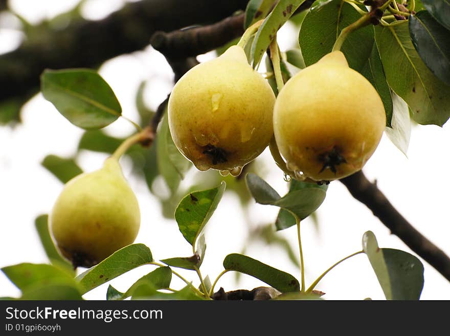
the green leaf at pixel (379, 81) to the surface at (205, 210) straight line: 12.5 centimeters
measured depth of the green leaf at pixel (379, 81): 52.2 centimeters
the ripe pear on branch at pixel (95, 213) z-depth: 59.3 centimeters
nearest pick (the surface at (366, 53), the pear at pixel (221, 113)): the pear at pixel (221, 113)
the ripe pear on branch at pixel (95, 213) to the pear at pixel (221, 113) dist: 18.1 centimeters
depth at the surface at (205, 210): 49.8 centimeters
